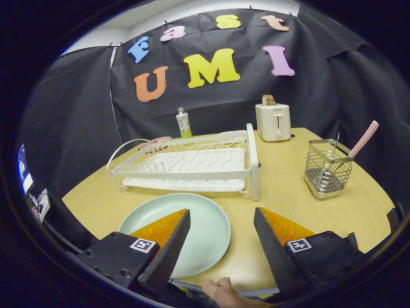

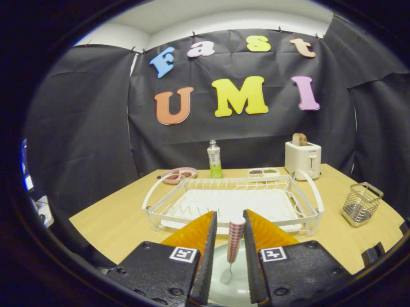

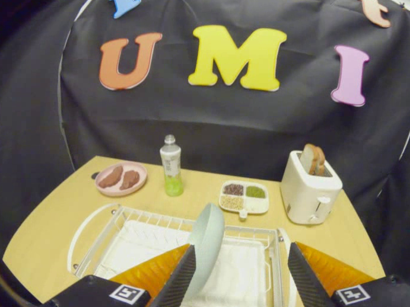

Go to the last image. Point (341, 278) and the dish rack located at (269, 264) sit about 36.5 cm from each other.
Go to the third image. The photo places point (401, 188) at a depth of 51.0 cm.
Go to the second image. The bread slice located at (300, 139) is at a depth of 53.4 cm.
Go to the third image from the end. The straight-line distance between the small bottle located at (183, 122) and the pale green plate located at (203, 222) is 56.1 cm.
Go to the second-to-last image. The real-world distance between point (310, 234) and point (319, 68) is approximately 121.4 cm.
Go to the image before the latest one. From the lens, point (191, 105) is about 92.0 cm away.
